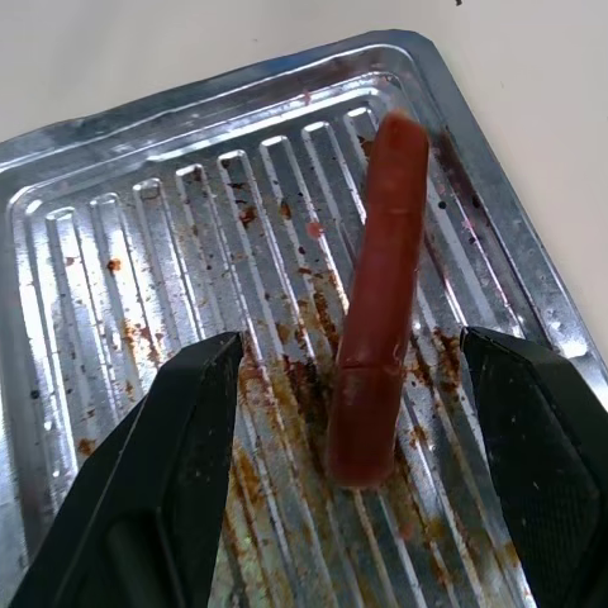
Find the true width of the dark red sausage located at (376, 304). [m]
approx. 0.014 meters
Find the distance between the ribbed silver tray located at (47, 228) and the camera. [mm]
approx. 145 millimeters
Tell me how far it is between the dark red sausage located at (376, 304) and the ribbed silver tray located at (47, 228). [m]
approx. 0.100 meters
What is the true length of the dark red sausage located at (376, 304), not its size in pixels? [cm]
approx. 9.6 centimeters
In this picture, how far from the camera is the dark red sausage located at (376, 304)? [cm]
approx. 11.5 centimeters
